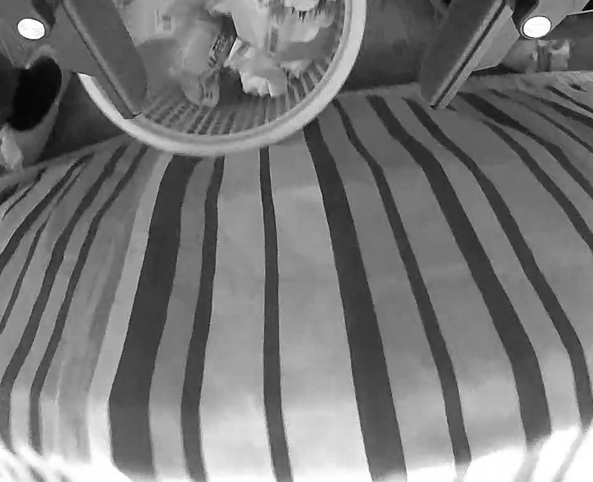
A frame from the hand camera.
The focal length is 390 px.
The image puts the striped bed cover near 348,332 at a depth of 17 cm.
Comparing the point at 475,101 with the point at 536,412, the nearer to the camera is the point at 536,412.
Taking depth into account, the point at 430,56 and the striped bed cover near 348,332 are 12 cm apart.
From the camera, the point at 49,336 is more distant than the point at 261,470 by 5 cm.
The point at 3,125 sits 36 cm from the camera.
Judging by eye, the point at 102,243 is 25 cm from the camera.
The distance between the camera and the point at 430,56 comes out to 10 cm.
